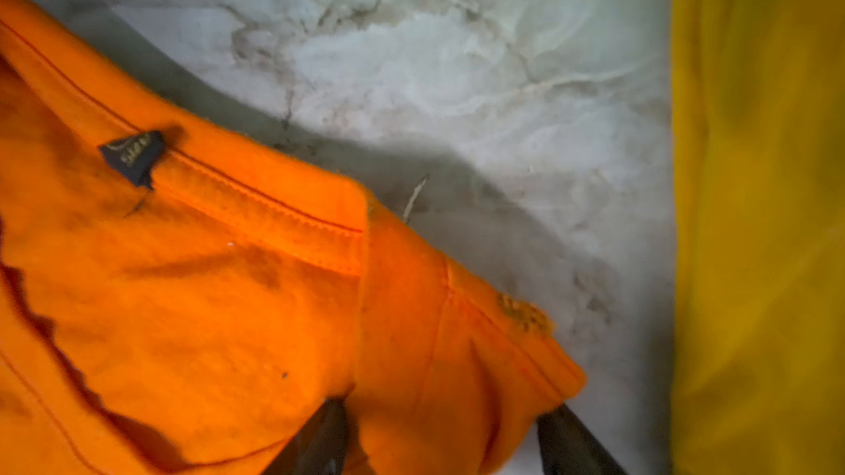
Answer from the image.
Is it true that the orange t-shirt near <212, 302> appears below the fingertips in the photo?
No
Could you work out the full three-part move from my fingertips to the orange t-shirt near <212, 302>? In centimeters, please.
Left 6.5 cm, up 3.2 cm, forward 0.9 cm
